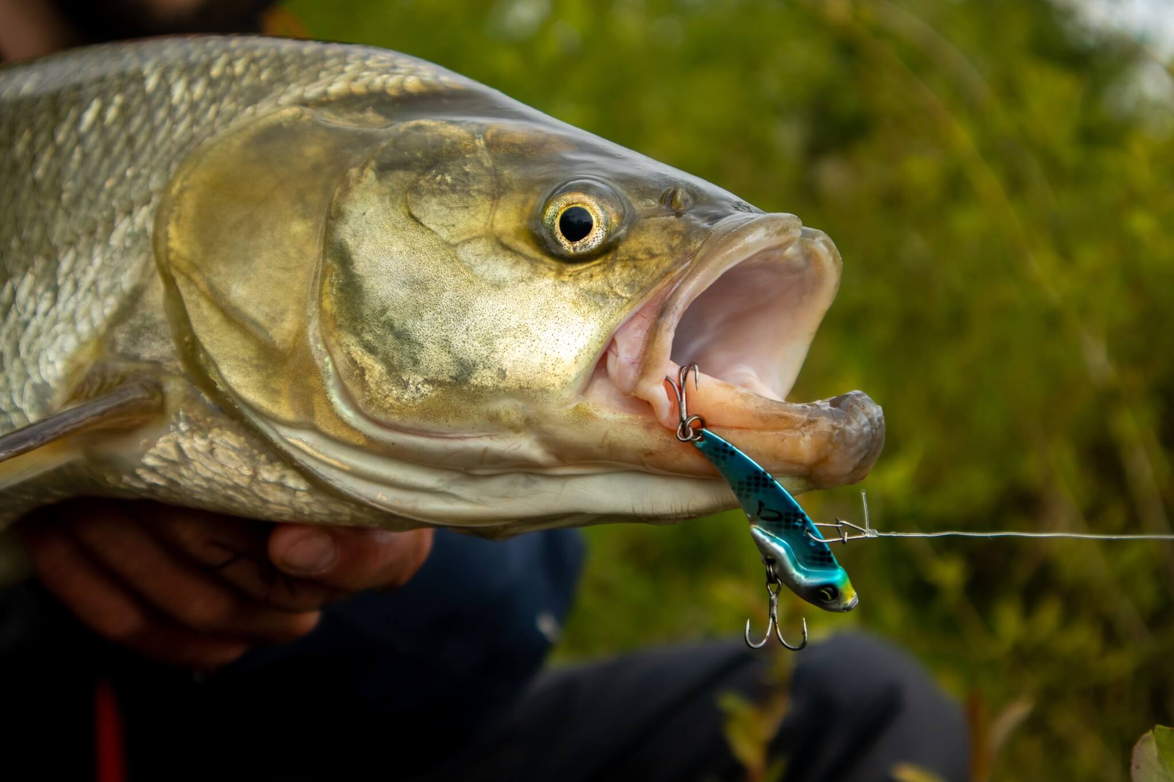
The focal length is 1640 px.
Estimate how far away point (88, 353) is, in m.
0.447
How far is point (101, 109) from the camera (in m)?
0.468
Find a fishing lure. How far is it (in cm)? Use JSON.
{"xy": [770, 523], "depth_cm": 38.4}
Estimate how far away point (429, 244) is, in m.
0.419
